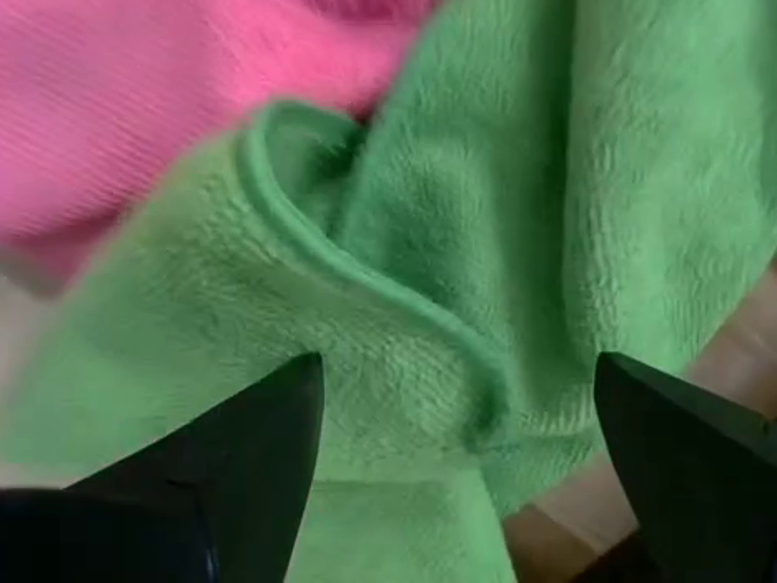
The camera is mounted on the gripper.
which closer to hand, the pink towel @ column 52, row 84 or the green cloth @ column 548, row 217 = green cloth
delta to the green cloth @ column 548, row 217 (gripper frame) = right 2.4 cm, up 2.2 cm and forward 4.3 cm
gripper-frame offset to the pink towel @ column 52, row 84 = left 9.6 cm, up 5.5 cm and forward 3.9 cm
